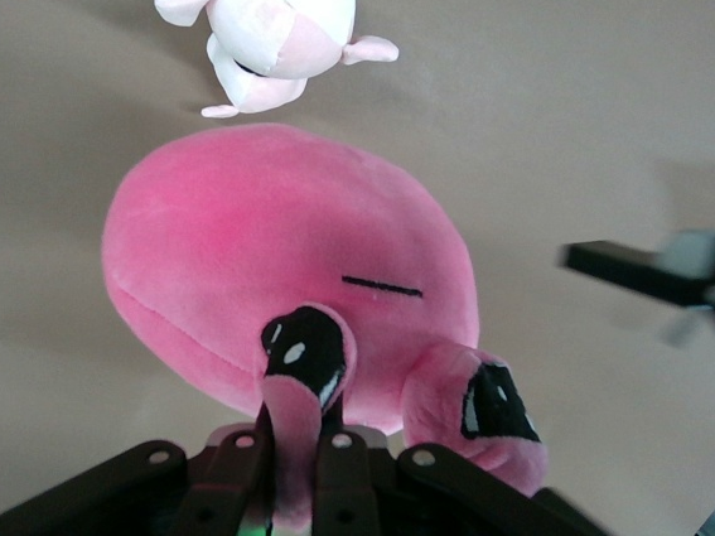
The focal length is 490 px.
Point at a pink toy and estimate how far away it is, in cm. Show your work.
Location: (283, 264)
Edges: (232, 406), (458, 235)
Size in pixels = sqrt((458 - 232)^2 + (406 - 235)^2) = 283 px
Real size ≈ 12.1 cm
Distance = focal length * real size / size in pixels = 490 * 12.1 / 283 = 21.0 cm
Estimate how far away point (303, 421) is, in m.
0.131
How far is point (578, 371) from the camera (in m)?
0.718
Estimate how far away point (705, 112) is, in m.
0.614
